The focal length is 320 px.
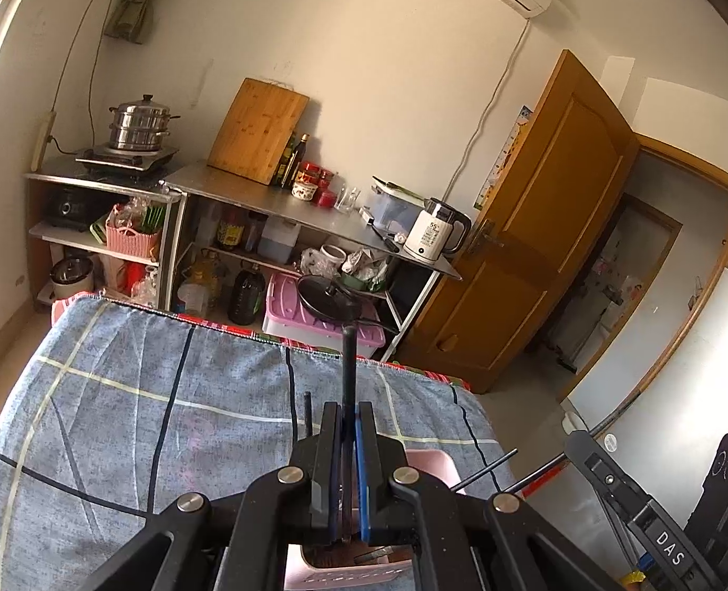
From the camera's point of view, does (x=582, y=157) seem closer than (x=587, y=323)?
Yes

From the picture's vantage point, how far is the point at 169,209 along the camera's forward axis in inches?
36.42

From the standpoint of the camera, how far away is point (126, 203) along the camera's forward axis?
959mm

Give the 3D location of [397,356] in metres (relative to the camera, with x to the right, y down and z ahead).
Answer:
(0.175, 0.314, 1.646)

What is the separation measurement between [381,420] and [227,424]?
0.766 feet

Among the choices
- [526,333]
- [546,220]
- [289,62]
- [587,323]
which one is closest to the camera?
[289,62]

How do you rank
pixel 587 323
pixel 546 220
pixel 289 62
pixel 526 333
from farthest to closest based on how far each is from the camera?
pixel 587 323 → pixel 526 333 → pixel 546 220 → pixel 289 62

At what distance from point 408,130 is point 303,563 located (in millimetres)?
1604

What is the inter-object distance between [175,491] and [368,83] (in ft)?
5.139

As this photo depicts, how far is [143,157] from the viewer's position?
0.881 meters

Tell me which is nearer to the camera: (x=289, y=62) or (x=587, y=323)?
(x=289, y=62)

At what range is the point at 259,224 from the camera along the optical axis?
1376mm

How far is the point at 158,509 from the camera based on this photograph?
8.50 inches

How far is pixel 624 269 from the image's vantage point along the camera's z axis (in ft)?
9.523

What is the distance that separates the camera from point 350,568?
0.564 feet

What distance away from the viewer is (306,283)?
1.375 meters

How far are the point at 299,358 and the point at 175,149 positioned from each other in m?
1.176

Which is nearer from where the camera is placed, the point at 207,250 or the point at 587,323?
the point at 207,250

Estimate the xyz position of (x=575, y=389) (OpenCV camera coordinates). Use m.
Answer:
(1.934, 0.791, 2.389)

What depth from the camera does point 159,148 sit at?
0.988 metres

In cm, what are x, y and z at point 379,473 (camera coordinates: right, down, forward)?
(0.5, 4.9, 7.9)

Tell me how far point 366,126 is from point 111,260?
1.327 m

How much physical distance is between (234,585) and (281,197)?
131.4 cm
